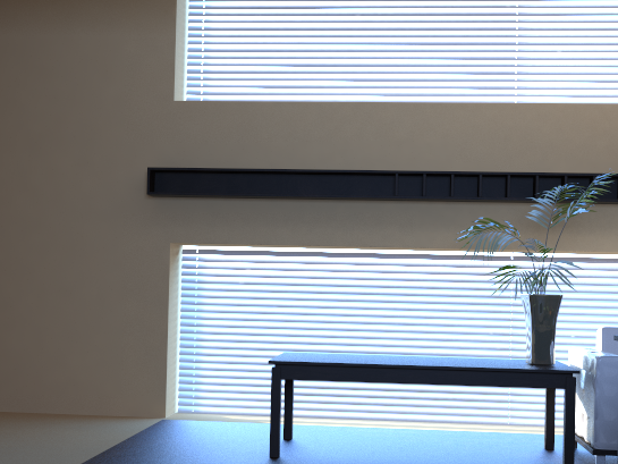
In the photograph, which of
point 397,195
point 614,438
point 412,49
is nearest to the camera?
point 614,438

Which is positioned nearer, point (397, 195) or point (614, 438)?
point (614, 438)

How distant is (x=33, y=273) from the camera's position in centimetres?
811

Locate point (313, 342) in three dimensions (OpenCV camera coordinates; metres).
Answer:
(0.04, 0.91, 8.23)

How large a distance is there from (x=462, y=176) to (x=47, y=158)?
10.9ft

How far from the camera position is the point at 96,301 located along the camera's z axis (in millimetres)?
8052

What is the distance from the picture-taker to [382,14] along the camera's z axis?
8.35 metres

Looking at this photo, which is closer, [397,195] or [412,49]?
[397,195]

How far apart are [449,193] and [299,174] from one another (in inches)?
46.3

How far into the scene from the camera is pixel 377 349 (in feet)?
26.9

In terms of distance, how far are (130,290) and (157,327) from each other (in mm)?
360

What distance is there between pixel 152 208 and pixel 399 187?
198 cm

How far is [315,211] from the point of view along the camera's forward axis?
794 centimetres

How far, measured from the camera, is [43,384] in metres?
8.05

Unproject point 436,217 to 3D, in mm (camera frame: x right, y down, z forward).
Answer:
(989, -113, 7859)

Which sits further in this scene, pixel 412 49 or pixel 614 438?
pixel 412 49

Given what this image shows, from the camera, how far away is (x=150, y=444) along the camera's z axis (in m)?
6.60

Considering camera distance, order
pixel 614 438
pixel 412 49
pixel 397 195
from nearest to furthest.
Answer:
pixel 614 438 → pixel 397 195 → pixel 412 49

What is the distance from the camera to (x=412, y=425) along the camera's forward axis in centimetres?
786

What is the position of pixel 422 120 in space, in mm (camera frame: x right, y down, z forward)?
(885, -866, 7912)

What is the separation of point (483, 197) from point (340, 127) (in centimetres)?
126

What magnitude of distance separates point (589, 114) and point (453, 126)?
40.9 inches

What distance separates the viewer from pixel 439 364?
624 cm
